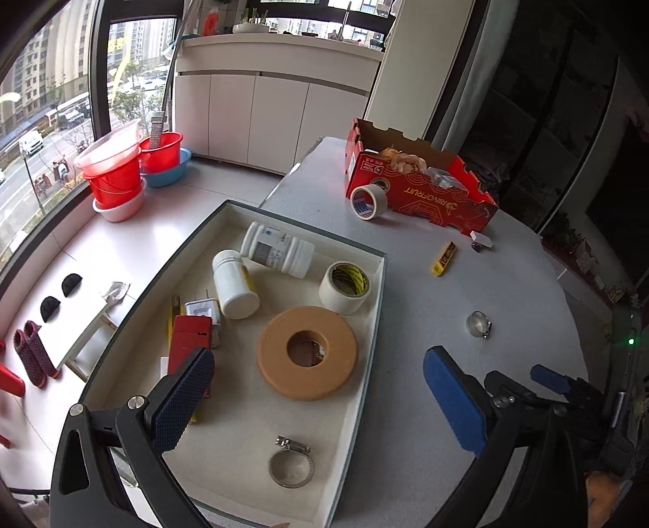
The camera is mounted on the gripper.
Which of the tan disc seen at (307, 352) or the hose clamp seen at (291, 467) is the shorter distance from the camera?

The hose clamp is the nearer one.

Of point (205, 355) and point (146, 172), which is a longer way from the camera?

It would be point (146, 172).

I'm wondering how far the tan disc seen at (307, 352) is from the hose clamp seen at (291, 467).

10.1 cm

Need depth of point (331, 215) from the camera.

I'd say 36.9 cm.

